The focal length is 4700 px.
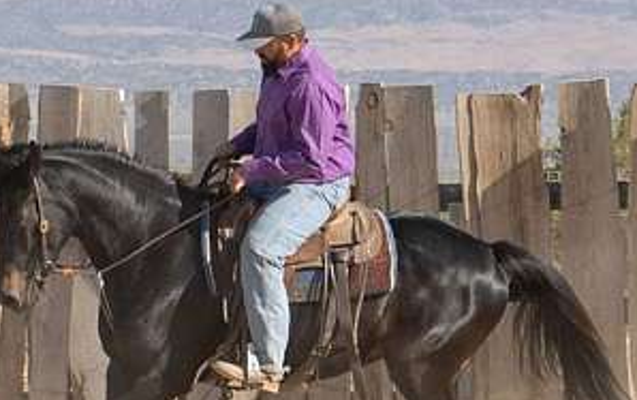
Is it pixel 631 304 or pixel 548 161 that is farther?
pixel 548 161

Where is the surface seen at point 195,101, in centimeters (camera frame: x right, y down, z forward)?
(-65, -52, 2470)

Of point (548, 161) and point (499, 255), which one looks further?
point (548, 161)

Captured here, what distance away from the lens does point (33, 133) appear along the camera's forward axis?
1061 inches

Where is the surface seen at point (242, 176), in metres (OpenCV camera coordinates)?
(-0.32, -0.10, 20.01)

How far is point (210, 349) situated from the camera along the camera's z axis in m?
20.3

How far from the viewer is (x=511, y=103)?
24242 millimetres

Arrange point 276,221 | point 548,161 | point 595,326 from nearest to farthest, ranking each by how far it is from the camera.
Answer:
1. point 276,221
2. point 595,326
3. point 548,161

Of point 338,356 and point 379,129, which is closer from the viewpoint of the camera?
point 338,356

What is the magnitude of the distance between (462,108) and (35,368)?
2.67m

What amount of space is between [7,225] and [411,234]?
2257mm

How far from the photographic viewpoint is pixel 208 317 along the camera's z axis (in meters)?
20.3

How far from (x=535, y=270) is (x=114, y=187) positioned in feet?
7.05

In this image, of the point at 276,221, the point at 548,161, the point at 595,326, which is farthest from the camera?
the point at 548,161

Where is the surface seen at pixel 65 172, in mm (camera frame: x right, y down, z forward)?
(-1084, -119, 20120)

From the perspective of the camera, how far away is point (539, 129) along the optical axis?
963 inches

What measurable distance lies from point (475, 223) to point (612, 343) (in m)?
1.02

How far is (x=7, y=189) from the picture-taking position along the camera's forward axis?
1973 cm

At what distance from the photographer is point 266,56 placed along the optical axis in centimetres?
2009

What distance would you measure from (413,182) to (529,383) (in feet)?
3.95

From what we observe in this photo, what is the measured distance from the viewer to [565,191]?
79.3 ft

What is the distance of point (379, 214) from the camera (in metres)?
20.9

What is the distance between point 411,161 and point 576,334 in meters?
3.21
